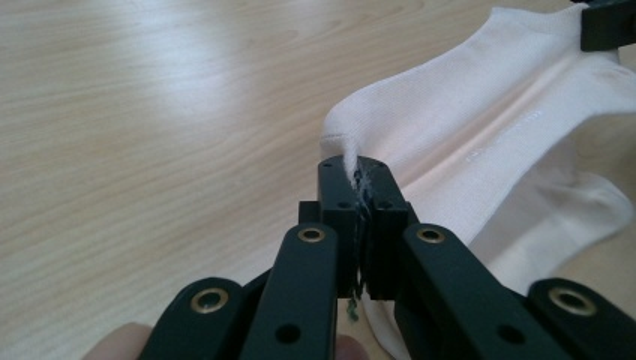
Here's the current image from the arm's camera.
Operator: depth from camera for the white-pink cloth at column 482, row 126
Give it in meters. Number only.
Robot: 0.127
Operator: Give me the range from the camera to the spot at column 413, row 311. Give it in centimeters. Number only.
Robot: 7.1
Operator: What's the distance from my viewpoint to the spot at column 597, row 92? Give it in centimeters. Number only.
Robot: 13.6
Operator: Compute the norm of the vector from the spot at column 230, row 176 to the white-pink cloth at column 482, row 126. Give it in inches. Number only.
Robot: 5.0
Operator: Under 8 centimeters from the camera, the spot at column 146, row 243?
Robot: Nope
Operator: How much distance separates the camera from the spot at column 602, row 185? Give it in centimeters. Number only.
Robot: 20.9
